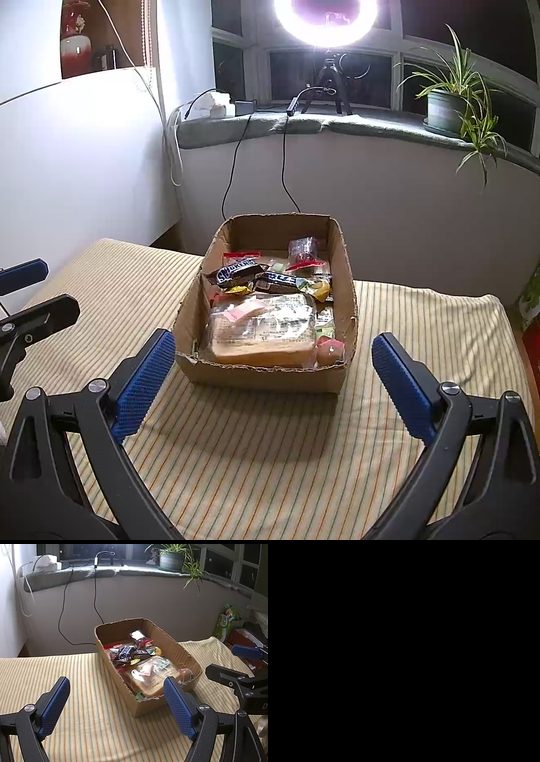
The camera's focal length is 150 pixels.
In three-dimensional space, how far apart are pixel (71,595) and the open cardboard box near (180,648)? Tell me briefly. Straight-line distance, pixel (71,595) to the open cardboard box near (180,648): 49.2cm.
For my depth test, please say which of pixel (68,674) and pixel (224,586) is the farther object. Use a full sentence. From the camera's viewpoint, the farther of pixel (68,674) and pixel (224,586) is pixel (224,586).
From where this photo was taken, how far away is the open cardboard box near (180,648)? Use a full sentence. The distance between the lens and the open cardboard box near (180,648) is 34.9cm.
